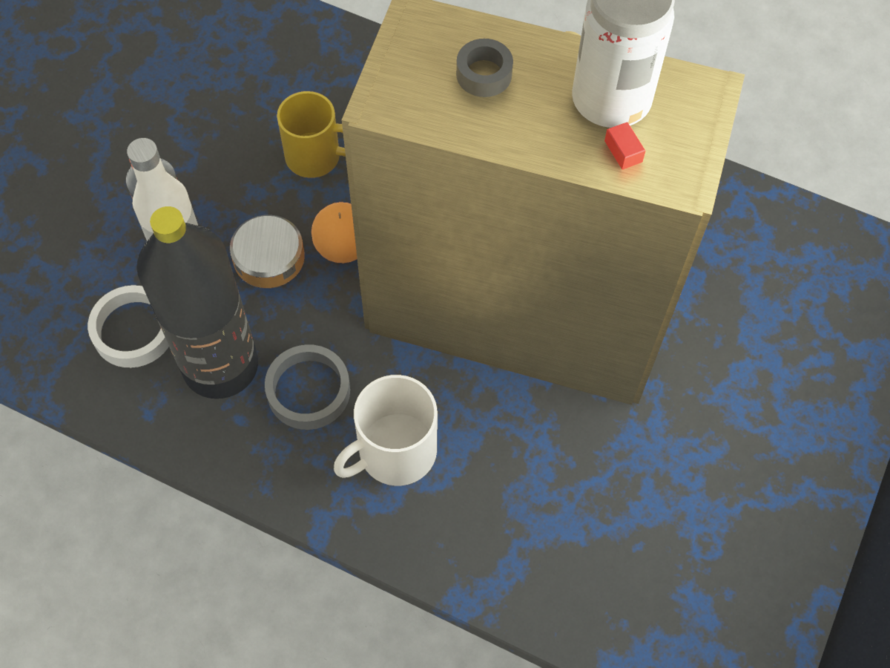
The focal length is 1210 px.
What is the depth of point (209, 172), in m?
1.51
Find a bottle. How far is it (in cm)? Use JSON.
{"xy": [197, 305], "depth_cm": 117.5}
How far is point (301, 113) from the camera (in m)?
1.49
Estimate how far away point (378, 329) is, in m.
1.39
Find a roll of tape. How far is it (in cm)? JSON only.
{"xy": [297, 358], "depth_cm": 138.0}
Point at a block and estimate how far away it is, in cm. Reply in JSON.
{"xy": [624, 145], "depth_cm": 102.0}
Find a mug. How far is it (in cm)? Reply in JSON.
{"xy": [393, 426], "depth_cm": 135.3}
